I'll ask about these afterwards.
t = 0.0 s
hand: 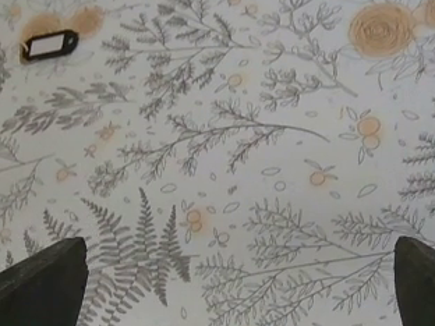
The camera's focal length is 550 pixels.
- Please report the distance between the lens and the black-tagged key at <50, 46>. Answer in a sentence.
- I'd say 16.8 inches.
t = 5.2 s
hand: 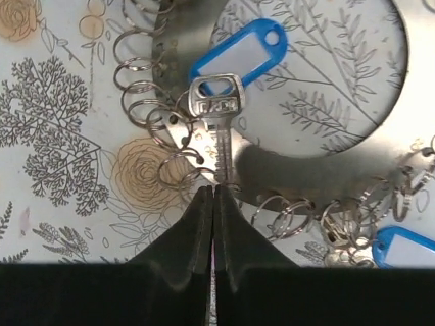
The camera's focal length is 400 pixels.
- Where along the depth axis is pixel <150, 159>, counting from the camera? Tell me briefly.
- About 7.9 inches from the camera.
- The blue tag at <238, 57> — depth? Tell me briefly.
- 7.2 inches.
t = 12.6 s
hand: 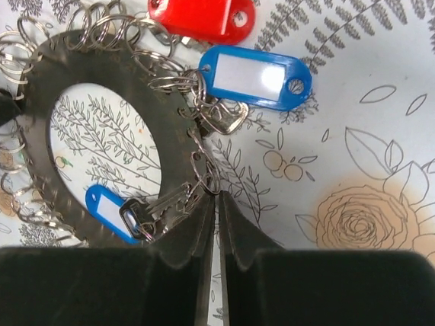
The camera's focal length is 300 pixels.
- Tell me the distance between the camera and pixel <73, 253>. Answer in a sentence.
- It's roughly 1.3 inches from the lens.
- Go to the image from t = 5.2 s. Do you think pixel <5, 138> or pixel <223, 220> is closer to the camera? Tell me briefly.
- Looks like pixel <223, 220>.
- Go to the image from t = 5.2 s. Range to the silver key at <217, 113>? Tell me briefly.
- Roughly 7.3 inches.
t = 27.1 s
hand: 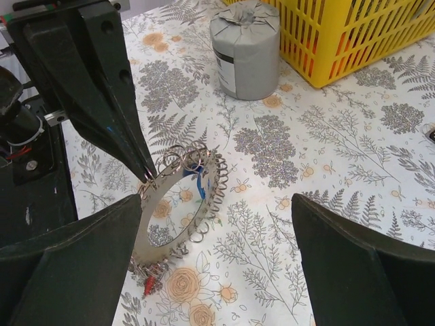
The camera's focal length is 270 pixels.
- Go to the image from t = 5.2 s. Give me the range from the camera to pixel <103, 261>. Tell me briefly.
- Somewhere near 8.7 inches.
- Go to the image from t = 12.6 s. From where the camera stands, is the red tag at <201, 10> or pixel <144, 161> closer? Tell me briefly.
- Looks like the red tag at <201, 10>.
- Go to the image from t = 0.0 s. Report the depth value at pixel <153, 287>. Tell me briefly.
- 12.9 inches, roughly.
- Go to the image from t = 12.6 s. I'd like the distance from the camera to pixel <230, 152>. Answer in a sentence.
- It's about 5.6 inches away.
